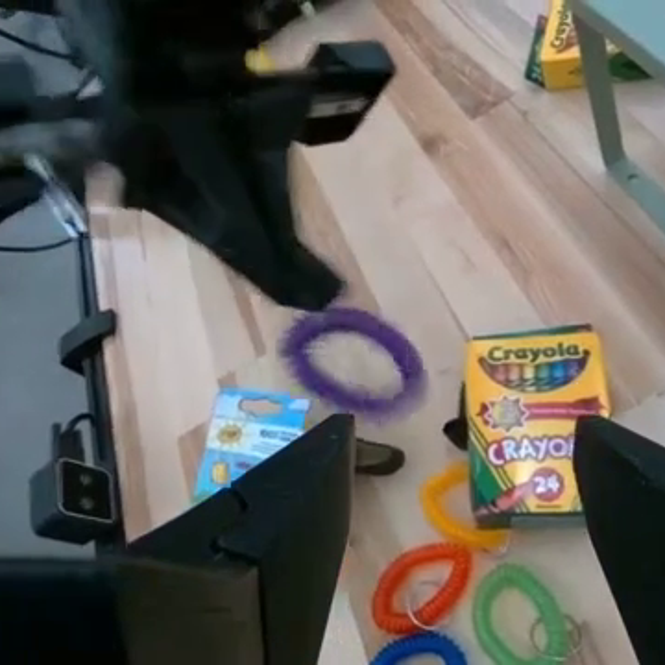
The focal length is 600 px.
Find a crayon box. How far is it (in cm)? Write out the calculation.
Pixel: (529, 425)
Opposite edges: (529, 331), (546, 520)
Span in pixels = √((546 - 529)² + (520 - 331)²) = 190 px
Actual span ≈ 10.1 cm
Depth = focal length × actual span / span in pixels = 600 × 10.1 / 190 = 31.9 cm
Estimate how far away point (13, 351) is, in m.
2.069
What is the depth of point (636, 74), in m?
0.428
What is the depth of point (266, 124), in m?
0.230
